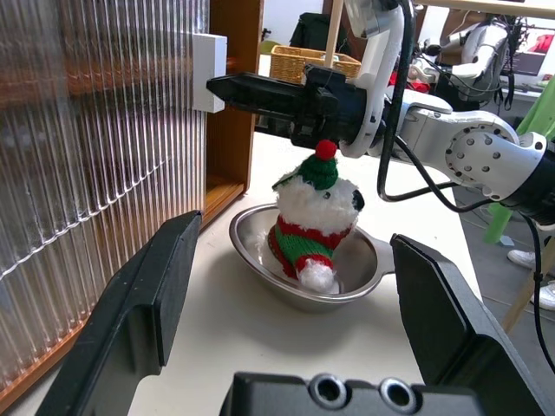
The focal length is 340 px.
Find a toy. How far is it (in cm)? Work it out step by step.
Location: (321, 204)
Opposite edges: (277, 202), (354, 225)
Apparent size = √((354 - 277)² + (225 - 202)²) = 80 px
True size ≈ 6.2 cm
Depth = focal length · true size / apparent size = 340 · 6.2 / 80 = 26.4 cm
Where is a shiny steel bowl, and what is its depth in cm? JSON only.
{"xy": [362, 257], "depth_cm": 30.5}
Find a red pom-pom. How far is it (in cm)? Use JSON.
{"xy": [326, 149], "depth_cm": 22.2}
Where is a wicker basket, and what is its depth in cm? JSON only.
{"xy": [290, 60], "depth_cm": 96.9}
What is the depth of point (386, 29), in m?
0.22
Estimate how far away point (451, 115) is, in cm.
26.5
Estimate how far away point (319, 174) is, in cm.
23.6
